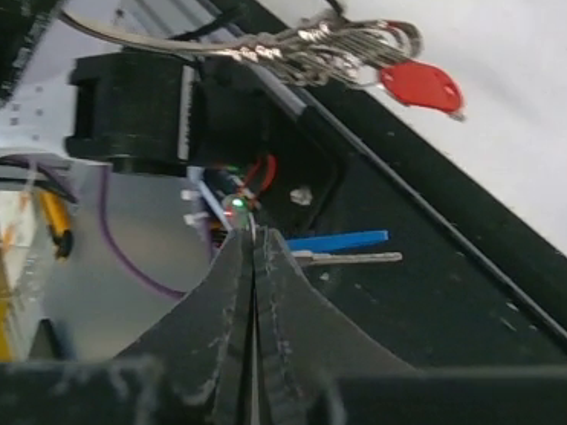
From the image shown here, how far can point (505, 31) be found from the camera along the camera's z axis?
346 mm

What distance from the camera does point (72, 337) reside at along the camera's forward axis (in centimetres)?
74.9

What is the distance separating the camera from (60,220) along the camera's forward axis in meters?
0.777

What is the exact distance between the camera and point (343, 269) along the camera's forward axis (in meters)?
0.430

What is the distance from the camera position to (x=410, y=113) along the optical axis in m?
0.393

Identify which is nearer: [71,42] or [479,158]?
[479,158]

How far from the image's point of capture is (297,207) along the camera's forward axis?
467mm

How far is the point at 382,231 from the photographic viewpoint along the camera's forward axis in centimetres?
40.4

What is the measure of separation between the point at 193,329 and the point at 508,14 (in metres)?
0.311

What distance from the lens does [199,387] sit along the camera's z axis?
66 mm

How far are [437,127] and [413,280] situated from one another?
3.53 inches

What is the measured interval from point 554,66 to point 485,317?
0.134 m

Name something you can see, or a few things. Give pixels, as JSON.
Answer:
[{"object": "red key", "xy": [419, 86]}, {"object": "blue key", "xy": [336, 242]}]

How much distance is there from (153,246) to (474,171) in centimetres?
34.8

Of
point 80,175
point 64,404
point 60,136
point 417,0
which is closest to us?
point 64,404

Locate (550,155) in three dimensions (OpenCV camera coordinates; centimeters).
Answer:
(13.1, -2.8, 32.6)

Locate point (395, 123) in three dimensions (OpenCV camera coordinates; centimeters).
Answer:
(7.0, -5.7, 41.4)
